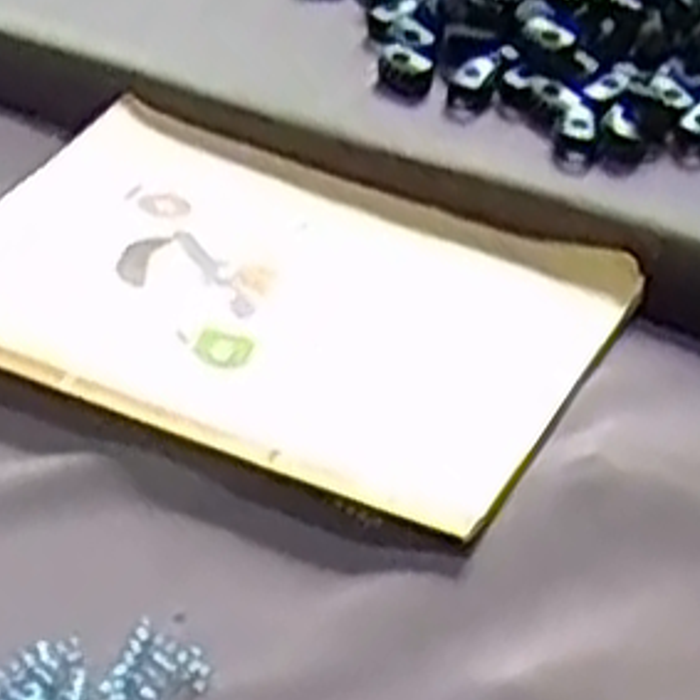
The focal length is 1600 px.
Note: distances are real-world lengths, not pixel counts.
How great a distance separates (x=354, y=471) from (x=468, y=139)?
168 millimetres

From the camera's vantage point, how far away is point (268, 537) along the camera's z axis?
0.457m

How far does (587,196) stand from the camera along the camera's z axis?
1.822 ft

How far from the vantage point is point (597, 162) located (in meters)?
0.567

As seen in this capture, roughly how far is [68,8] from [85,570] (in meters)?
0.300

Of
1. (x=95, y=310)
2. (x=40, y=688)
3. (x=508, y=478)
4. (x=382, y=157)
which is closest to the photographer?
(x=40, y=688)

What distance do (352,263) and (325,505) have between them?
11.1cm

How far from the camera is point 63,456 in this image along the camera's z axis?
1.571 ft

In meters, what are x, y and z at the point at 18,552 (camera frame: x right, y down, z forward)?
(-0.092, 0.057, 0.454)

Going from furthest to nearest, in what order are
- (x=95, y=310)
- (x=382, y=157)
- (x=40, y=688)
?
(x=382, y=157) → (x=95, y=310) → (x=40, y=688)

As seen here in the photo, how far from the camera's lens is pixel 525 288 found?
1.741ft

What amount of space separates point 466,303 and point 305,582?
0.125 meters

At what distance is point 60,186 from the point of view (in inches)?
22.44

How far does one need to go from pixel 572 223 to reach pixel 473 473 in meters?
0.122

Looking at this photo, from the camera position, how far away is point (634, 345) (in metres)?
0.527

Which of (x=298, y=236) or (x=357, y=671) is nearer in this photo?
(x=357, y=671)

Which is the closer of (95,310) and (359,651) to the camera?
(359,651)

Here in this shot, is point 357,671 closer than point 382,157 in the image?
Yes

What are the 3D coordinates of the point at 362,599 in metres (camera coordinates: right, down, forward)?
(0.003, 0.068, 0.434)

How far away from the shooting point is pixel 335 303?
20.61 inches

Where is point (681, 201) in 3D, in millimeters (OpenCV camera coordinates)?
(115, -52, 551)

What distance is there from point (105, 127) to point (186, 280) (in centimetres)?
9.6

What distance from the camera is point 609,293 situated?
0.532 meters
